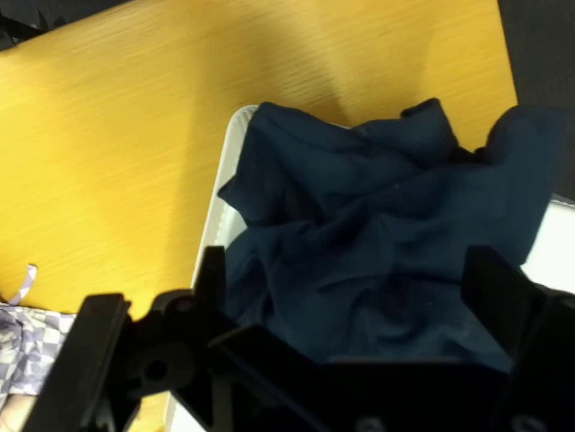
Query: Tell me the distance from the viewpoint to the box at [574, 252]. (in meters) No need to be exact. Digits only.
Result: 0.31
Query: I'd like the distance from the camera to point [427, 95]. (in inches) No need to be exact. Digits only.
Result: 17
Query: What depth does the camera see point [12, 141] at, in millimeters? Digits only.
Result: 394
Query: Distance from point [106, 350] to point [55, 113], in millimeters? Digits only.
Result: 368
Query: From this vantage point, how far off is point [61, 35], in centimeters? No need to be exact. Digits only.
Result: 37
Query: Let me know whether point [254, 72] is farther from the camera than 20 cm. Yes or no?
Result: Yes.
